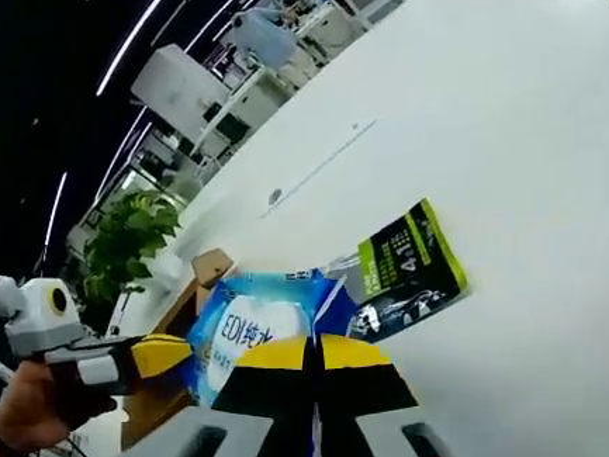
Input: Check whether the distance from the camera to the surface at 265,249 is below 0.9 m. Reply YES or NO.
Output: YES
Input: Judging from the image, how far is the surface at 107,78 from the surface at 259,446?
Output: 4.926 m
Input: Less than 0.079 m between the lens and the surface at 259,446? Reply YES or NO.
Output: YES
